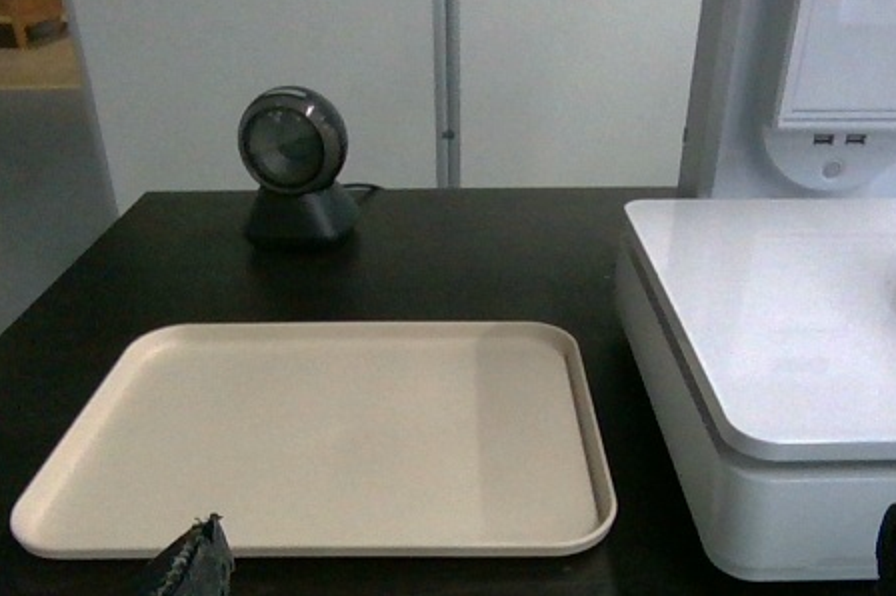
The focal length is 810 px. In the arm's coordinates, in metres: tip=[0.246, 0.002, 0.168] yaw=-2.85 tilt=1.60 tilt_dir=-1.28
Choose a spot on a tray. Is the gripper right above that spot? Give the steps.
Tray: pixel (331, 437)
Going straight down, the gripper lands: below the image
Error right in the image: about -0.091 m
Error up in the image: about 0.316 m
Image right, in the arm's axes = (cos(yaw), sin(yaw)) = (cos(-2.85), sin(-2.85)) = (-0.958, -0.287)
Image up, in the arm's axes = (-sin(yaw), cos(yaw)) = (0.287, -0.958)
Move = error right * image right + error up * image up = -0.091 * (-0.958, -0.287) + 0.316 * (0.287, -0.958) = (0.178, -0.277) m
Target = tip + move = (0.246, 0.002) + (0.178, -0.277) = (0.424, -0.275) m
Distance to move = sqrt(0.178^2 + (-0.277)^2) = 0.329 m
Lined up (within 0.02 m)? 0.329 >= 0.02, so no
